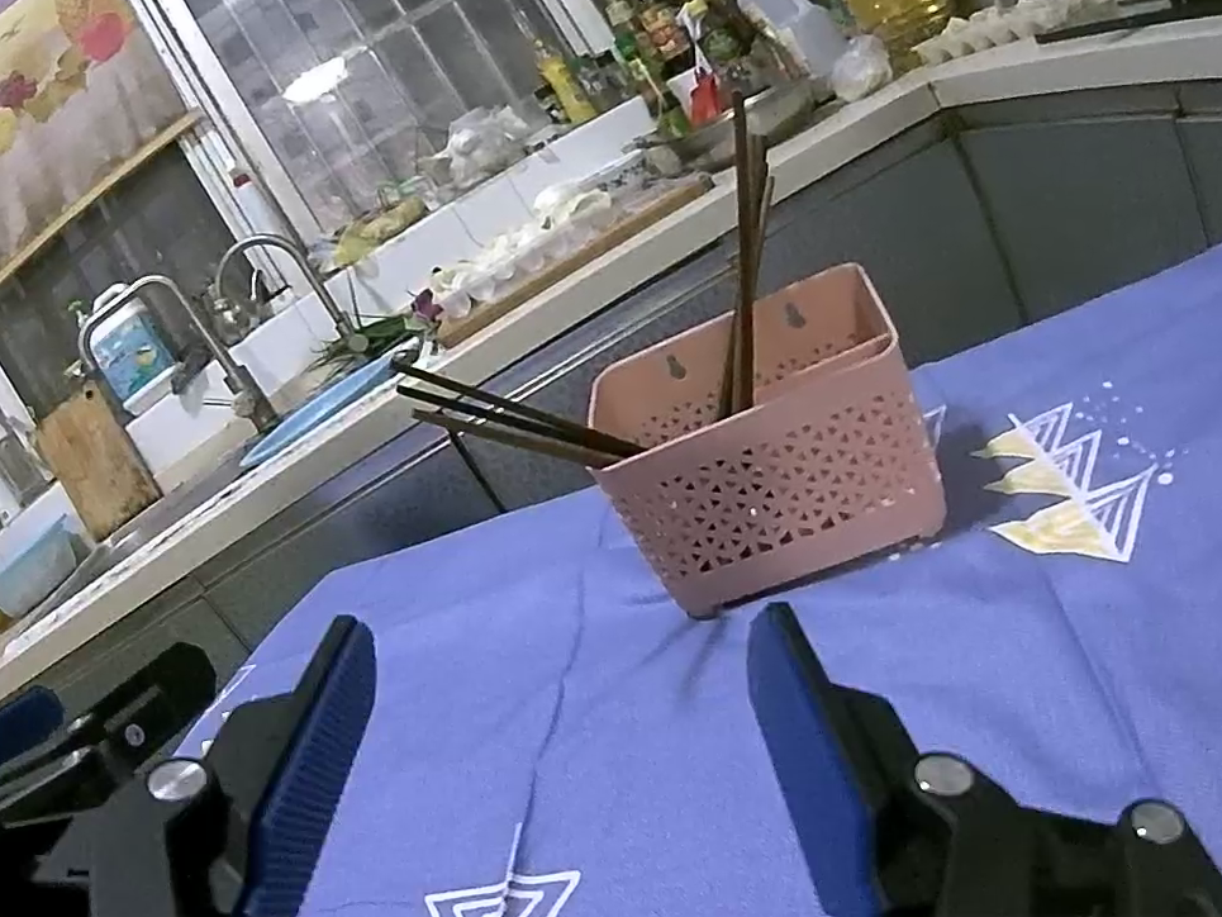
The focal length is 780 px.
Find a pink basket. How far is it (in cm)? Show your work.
Pixel: (825, 474)
Endpoints: (611, 498), (912, 390)
Apparent size = √((912 − 611)² + (498 − 390)²) = 320 px
Real size ≈ 15.6 cm
Depth = focal length × real size / apparent size = 780 × 15.6 / 320 = 38.0 cm
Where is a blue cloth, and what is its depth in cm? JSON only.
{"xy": [614, 874], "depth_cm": 29.1}
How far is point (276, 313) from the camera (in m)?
1.344
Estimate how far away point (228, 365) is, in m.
1.209
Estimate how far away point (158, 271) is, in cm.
138.3
